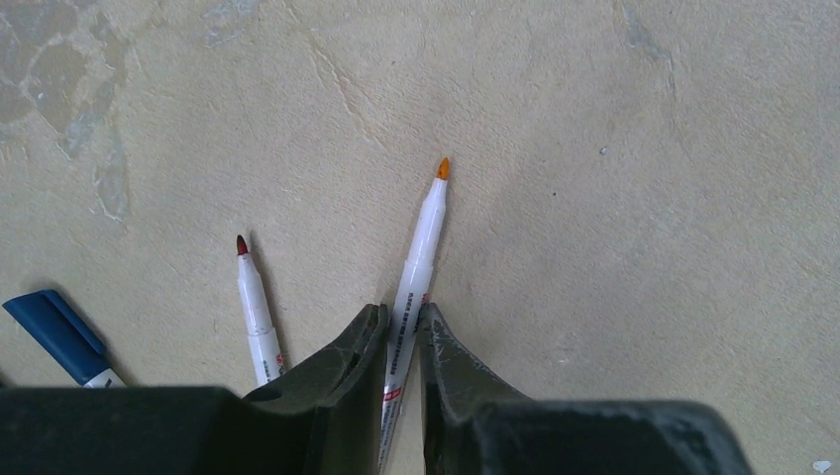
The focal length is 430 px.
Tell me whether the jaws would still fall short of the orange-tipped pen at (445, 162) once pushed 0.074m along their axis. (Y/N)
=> N
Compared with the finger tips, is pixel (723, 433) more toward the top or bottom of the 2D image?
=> bottom
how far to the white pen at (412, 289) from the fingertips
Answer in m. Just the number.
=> 0.008
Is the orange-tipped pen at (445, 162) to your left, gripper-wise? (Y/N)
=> N
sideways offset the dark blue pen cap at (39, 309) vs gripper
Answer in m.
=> 0.138 to the left
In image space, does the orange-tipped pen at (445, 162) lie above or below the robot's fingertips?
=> above
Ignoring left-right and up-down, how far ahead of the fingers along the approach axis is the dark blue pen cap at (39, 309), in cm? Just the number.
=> 0.6
